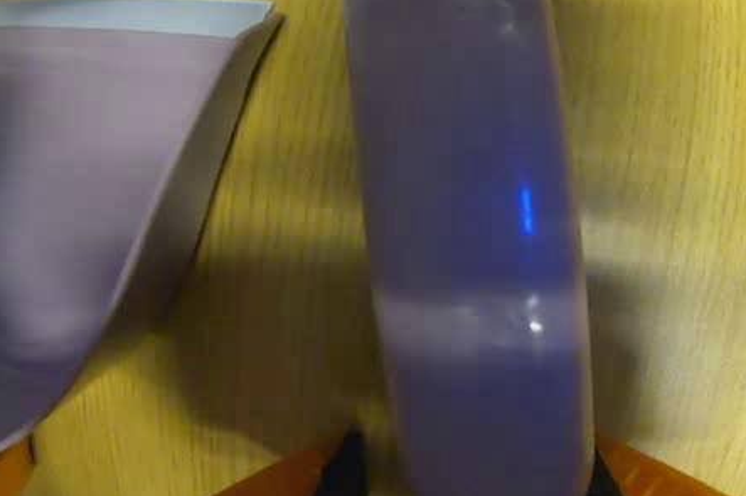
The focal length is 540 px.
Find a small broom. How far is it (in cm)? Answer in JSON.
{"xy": [468, 222], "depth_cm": 9.4}
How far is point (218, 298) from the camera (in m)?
0.133
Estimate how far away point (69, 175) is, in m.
0.123
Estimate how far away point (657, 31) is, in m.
0.125
